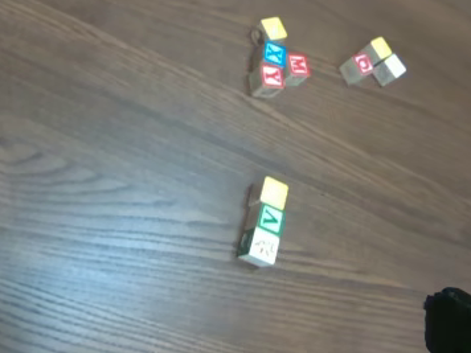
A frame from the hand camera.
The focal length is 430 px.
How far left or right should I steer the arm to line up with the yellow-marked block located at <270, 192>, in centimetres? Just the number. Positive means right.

+7.3

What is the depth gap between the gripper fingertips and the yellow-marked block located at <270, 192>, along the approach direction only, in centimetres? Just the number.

33.3

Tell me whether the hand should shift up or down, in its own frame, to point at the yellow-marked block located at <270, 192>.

down

